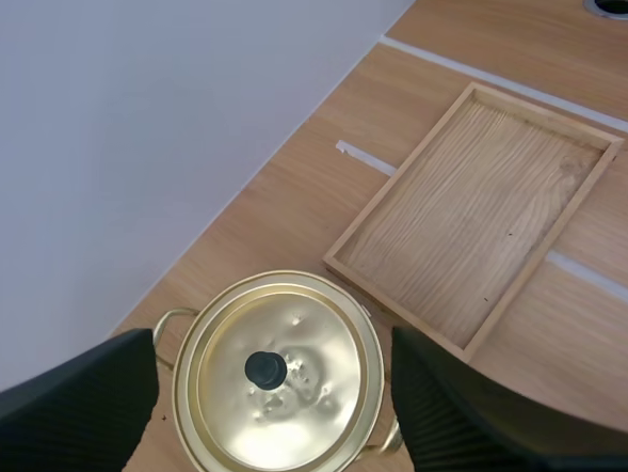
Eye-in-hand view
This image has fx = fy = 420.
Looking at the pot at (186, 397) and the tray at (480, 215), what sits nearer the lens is the pot.
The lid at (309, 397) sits 12 inches from the camera.
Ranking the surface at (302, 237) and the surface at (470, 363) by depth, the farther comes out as the surface at (302, 237).
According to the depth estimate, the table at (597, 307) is 14 inches from the camera.
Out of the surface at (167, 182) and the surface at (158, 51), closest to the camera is the surface at (158, 51).
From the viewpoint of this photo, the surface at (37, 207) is 13 inches away.
